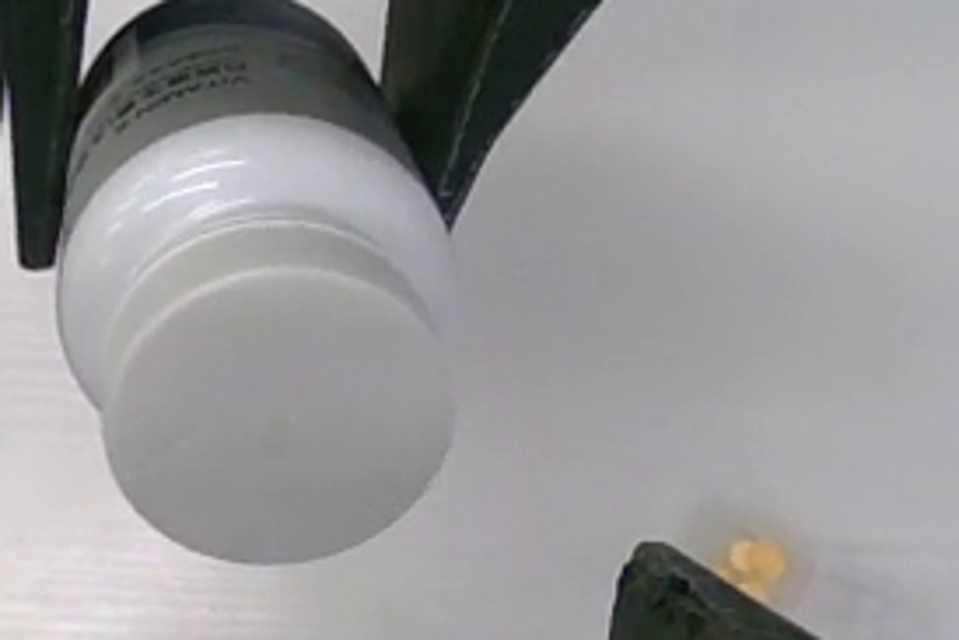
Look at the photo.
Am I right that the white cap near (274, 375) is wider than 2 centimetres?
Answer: yep
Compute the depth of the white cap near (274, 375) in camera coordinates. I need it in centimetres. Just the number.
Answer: 14.7
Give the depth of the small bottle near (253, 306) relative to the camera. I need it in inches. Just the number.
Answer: 5.6
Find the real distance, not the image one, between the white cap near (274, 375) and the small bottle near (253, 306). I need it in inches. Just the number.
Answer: 0.3
